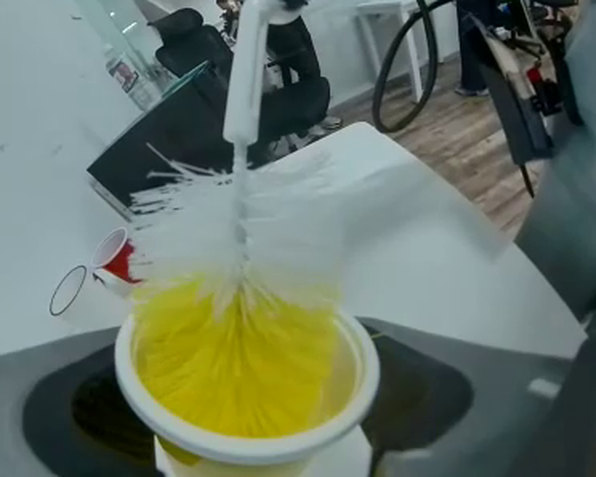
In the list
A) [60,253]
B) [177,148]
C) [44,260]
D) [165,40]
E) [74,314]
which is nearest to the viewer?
[74,314]

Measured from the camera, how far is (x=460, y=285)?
0.195m

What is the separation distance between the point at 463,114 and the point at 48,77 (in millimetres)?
2381

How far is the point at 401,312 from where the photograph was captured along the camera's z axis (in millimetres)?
202

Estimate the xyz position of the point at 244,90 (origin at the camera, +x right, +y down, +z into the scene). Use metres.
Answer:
(-0.019, -0.055, 0.077)

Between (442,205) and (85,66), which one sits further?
(85,66)

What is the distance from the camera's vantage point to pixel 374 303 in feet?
0.706

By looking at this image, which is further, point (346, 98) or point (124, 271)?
point (346, 98)

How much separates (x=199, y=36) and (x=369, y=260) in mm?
1323

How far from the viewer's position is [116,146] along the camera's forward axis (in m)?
0.421

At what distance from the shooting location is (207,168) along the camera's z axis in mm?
537

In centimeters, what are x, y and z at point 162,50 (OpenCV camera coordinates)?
(-62.2, -89.5, 82.1)

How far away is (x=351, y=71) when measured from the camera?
1.979 meters

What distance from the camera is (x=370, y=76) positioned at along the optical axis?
2.070m

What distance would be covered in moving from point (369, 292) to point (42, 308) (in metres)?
0.488

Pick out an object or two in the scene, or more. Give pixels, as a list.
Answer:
- brush (239, 232)

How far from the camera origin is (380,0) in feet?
4.769

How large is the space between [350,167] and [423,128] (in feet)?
5.588
